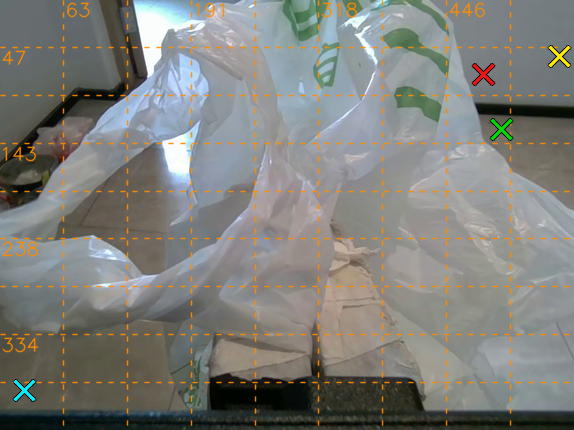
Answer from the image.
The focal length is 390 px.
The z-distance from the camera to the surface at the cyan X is 0.7 m.
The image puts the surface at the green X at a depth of 1.5 m.
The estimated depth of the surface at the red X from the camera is 1.5 m.
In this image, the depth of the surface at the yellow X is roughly 1.5 m.
